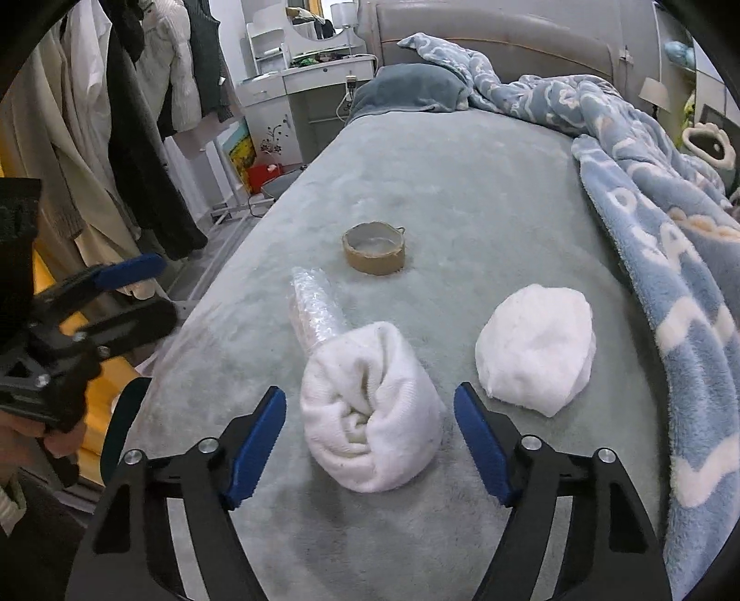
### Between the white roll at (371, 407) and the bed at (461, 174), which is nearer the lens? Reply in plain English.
Pretty sure it's the white roll.

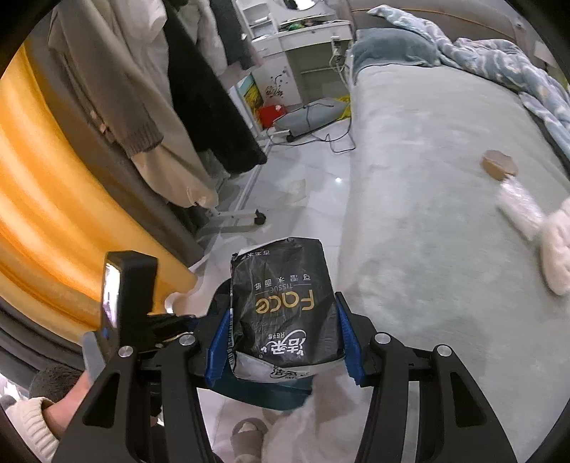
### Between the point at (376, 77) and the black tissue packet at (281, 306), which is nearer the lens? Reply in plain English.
Pretty sure it's the black tissue packet at (281, 306).

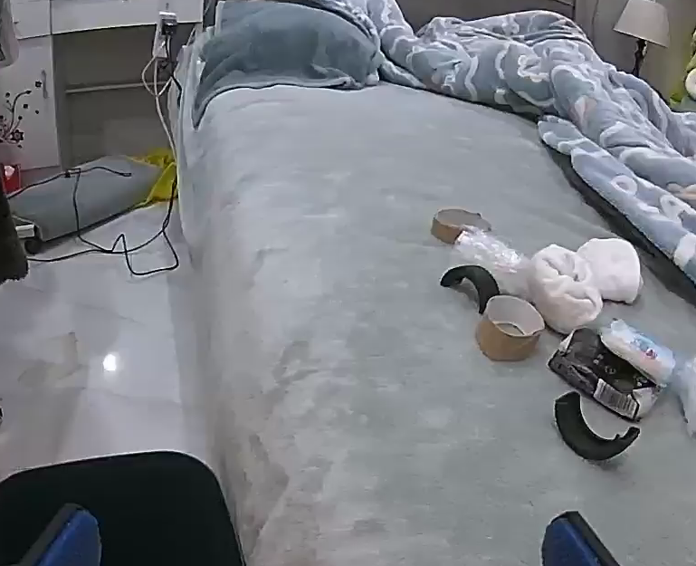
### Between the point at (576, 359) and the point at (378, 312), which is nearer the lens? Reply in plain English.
Pretty sure it's the point at (576, 359).

